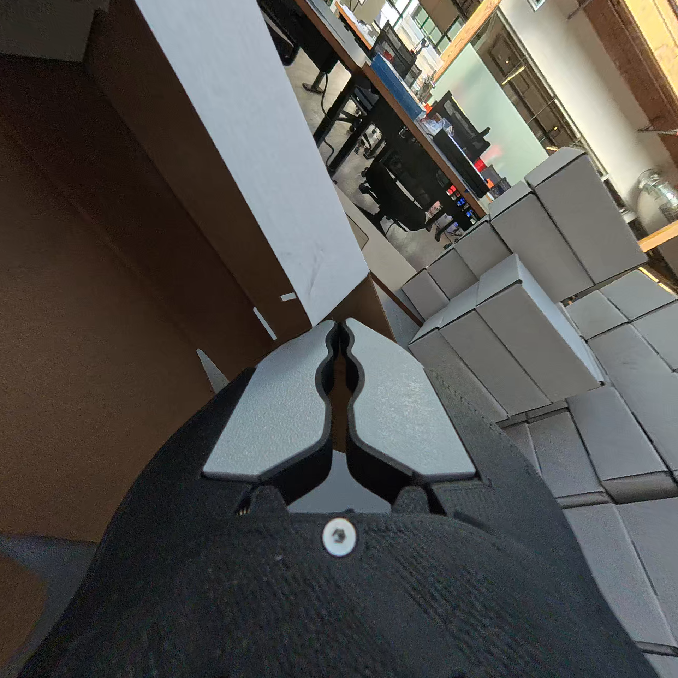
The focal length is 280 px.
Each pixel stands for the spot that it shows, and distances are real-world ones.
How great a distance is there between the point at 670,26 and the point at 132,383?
7.29m

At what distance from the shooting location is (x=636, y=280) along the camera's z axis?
1.416 ft

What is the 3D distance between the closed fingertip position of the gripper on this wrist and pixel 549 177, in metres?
0.36

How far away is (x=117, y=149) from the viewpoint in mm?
147

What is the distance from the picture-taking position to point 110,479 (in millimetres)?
143

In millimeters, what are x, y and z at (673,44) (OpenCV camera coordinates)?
(4620, -4064, 3928)

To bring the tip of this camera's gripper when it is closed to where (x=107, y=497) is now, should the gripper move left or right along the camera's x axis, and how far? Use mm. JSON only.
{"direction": "left", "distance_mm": 114}

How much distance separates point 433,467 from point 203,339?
17.0 cm

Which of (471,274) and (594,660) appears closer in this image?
(594,660)

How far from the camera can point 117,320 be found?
0.17 metres

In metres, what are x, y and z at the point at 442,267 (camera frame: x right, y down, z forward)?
(0.165, -0.113, 0.451)

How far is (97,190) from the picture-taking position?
15.1 cm

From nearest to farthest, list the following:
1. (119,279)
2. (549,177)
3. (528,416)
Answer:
(119,279)
(549,177)
(528,416)

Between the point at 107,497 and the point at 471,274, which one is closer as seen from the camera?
the point at 107,497

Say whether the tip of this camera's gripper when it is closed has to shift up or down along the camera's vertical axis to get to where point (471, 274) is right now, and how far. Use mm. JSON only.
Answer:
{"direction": "up", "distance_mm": 89}

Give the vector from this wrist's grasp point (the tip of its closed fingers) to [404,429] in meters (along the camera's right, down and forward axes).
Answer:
(0.017, 0.031, -0.071)

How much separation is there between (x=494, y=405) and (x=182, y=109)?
1.371 feet

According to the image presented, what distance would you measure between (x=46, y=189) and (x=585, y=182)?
1.564 ft

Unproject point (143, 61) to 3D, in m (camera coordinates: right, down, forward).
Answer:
(-0.078, -0.111, 0.114)

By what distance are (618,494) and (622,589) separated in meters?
0.08

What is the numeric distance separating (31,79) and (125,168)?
1.58 inches

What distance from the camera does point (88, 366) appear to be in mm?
156

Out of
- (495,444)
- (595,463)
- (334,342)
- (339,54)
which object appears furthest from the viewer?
(339,54)

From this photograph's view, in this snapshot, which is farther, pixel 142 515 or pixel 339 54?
pixel 339 54

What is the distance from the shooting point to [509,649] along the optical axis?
0.126ft

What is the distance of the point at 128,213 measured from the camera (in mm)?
159

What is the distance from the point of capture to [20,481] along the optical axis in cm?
12.5
